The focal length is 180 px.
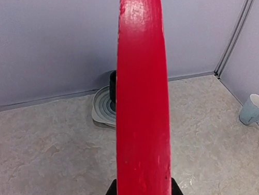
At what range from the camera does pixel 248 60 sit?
2.343ft

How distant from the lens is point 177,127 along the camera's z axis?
0.59 meters

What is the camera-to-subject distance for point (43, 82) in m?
0.58

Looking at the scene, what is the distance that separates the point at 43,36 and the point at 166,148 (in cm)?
52.5

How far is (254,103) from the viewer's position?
1.927 ft

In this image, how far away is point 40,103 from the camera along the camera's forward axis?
0.59m

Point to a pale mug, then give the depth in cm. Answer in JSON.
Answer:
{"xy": [253, 109], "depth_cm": 56.6}

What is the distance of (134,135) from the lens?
70mm

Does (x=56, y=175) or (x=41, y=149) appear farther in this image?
(x=41, y=149)

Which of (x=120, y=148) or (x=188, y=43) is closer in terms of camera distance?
(x=120, y=148)

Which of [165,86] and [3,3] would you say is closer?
[165,86]

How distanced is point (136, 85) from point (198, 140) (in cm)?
55.5

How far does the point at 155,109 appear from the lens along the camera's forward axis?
0.236 ft

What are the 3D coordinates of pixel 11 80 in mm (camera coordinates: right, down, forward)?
(-394, -57, 523)

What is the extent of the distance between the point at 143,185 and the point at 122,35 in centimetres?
6.4

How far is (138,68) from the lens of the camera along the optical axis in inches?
3.00

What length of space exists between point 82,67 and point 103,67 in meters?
0.08

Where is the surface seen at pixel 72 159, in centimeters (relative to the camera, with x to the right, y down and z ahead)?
(-15.9, 17.0, 46.8)
